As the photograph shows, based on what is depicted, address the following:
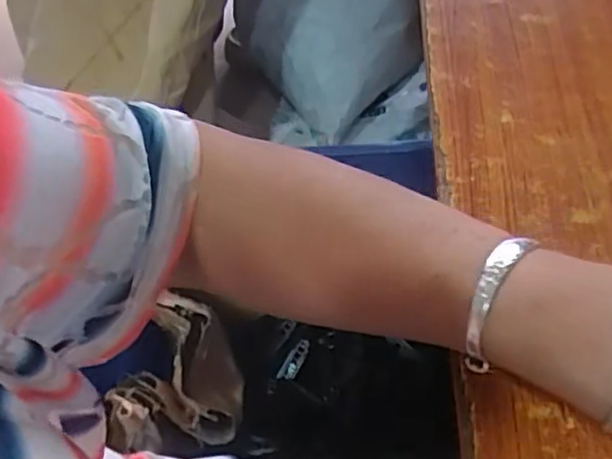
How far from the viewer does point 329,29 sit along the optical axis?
0.97 metres

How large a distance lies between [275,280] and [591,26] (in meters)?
0.27

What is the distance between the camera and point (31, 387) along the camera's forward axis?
11.63 inches

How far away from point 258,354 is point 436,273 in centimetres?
65.1

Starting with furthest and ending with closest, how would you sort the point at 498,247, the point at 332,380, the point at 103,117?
the point at 332,380 → the point at 103,117 → the point at 498,247

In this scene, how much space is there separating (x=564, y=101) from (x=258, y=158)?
0.19 m

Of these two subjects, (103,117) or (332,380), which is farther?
(332,380)

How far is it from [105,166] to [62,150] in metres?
0.02

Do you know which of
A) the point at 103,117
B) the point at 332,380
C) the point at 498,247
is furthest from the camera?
the point at 332,380

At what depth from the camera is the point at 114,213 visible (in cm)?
27.1

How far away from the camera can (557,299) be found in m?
0.23

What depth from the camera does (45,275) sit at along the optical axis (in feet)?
0.84

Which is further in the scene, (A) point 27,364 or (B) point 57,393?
(B) point 57,393

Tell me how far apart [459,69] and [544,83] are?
2.06 inches

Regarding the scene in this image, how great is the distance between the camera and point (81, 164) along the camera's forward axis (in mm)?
263

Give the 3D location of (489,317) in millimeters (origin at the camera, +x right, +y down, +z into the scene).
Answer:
(68, 32, 241)

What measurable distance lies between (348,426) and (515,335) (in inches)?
25.36

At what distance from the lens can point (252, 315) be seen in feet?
2.96

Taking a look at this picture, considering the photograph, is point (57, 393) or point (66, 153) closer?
point (66, 153)

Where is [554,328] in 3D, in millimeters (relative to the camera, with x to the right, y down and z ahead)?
(86, 34, 225)

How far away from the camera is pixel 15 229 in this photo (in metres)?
0.24

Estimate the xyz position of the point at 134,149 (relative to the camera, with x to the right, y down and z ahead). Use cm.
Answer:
(-7.0, -3.4, 28.1)

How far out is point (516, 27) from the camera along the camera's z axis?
0.41 metres
